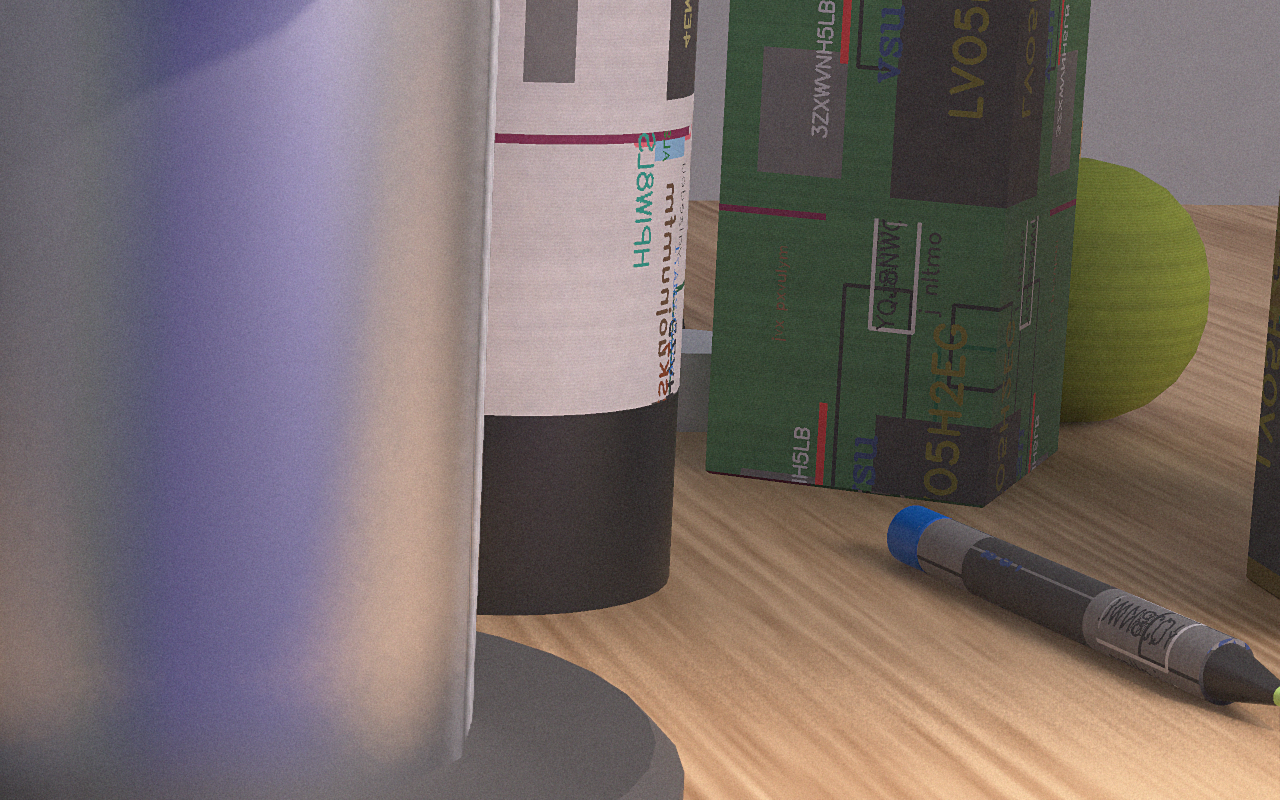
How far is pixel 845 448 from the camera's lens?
731 mm

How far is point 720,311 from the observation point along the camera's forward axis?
73.7cm

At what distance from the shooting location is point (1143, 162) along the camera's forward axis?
12.548ft

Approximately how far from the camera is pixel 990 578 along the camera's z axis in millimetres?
627

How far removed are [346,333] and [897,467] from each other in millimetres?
368

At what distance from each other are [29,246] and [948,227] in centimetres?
37.8

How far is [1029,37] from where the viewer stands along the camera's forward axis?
71.1cm

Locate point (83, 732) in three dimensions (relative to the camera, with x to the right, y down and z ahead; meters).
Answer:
(-0.067, 0.040, 0.373)

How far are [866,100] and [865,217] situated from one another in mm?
27

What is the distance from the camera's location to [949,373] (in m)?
0.719

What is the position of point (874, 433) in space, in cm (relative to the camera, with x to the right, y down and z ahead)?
(5.5, 0.8, 72.8)

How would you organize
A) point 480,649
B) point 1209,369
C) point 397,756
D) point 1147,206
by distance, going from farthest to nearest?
1. point 1209,369
2. point 1147,206
3. point 480,649
4. point 397,756

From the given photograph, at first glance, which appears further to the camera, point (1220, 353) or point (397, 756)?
point (1220, 353)

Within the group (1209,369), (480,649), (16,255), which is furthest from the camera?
(1209,369)

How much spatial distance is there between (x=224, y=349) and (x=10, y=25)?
0.045 meters

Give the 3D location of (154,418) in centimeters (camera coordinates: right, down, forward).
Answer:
(-5.7, 0.2, 36.6)

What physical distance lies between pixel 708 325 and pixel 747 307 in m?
0.221

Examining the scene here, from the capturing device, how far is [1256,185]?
3.778 meters

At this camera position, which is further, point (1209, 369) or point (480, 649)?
point (1209, 369)

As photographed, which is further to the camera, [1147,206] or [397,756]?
[1147,206]

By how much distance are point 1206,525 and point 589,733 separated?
0.329 m

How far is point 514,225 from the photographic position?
59.4cm

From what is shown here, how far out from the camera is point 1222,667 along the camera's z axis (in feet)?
1.849
